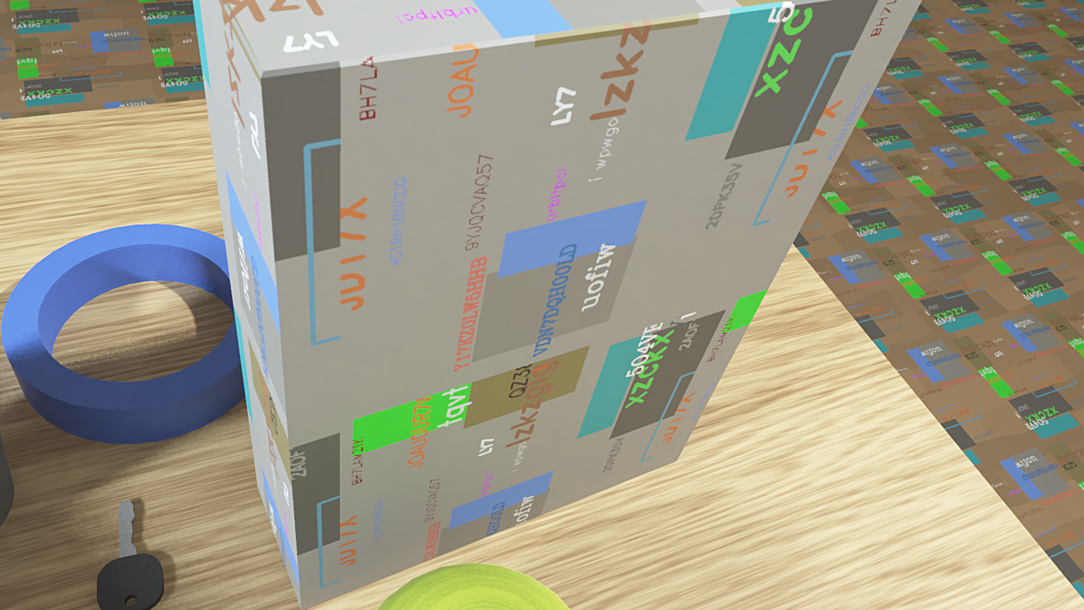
**Question:** Calculate the distance from the key at (129, 572) to the surface at (241, 296).
**Answer:** distance from the key at (129, 572) to the surface at (241, 296) is roughly 13.6 centimeters

**Question:** How far away does the key at (129, 572) sit from the point where this was shot?
**Answer:** Seen from the camera, the key at (129, 572) lies at a depth of 31.4 centimeters.

**Question:** how far away is the surface at (253, 319) from the camera in this shot
**Answer:** Looking through the camera, the surface at (253, 319) is about 23.5 centimeters away.

